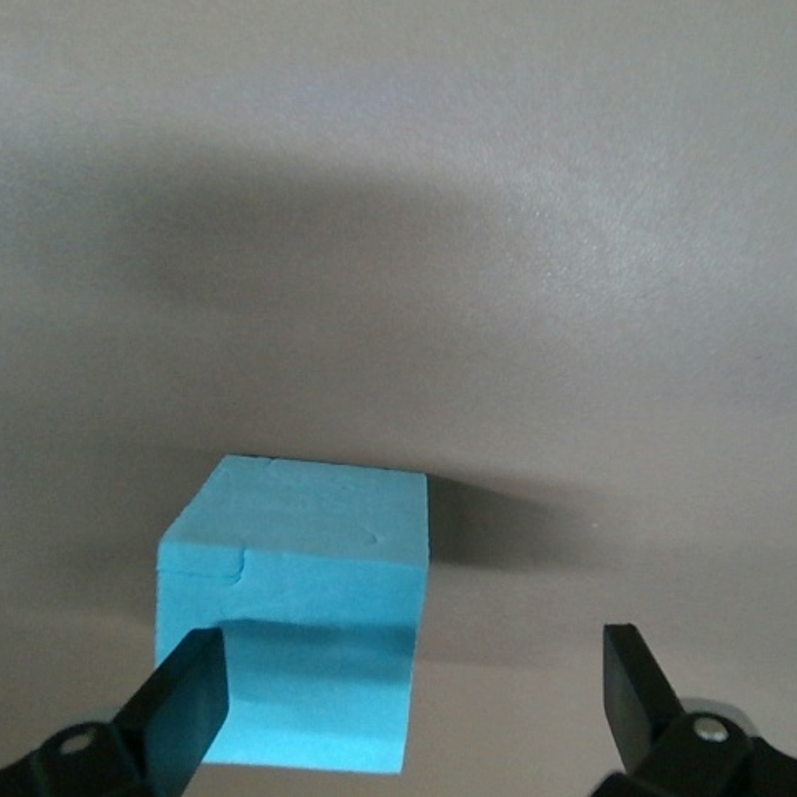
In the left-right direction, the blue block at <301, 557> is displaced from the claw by 2.5 centimeters to the left.
